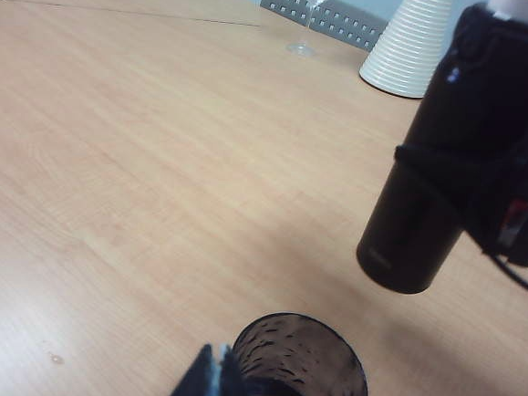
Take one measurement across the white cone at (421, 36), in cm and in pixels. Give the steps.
Physical size ≈ 11.7 cm
Opposite edges: (390, 22), (442, 46)
Apparent size = √((442 - 390)² + (46 - 22)²) = 57 px
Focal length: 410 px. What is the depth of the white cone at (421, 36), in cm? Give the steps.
Distance from the camera = focal length × physical size / apparent size = 410 × 11.7 / 57 = 84.2 cm
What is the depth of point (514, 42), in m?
0.207
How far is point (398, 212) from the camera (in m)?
0.288
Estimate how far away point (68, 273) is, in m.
0.355
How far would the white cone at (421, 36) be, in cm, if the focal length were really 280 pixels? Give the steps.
Distance from the camera = focal length × physical size / apparent size = 280 × 11.7 / 57 = 57.5 cm
